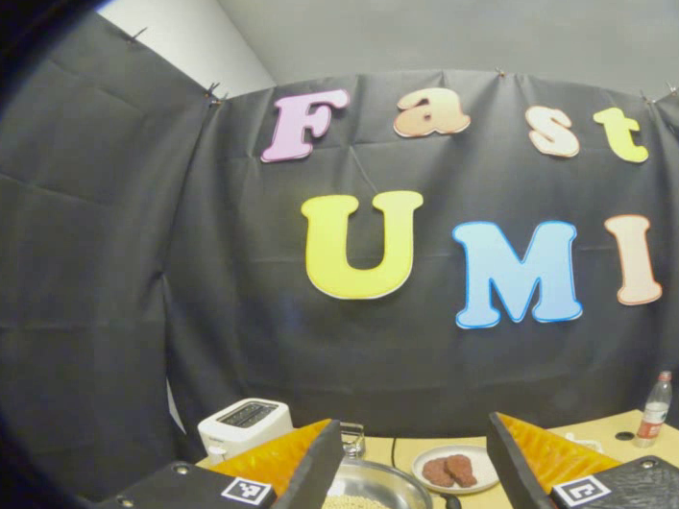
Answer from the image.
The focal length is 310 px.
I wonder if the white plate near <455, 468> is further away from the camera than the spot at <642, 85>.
no

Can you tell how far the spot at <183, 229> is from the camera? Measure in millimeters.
about 989 mm

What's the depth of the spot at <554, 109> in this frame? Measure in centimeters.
about 77.6 cm

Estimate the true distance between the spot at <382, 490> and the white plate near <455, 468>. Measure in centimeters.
about 21.4 cm

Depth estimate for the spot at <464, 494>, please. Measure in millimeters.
about 378 mm

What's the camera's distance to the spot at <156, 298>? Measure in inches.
about 35.1 in

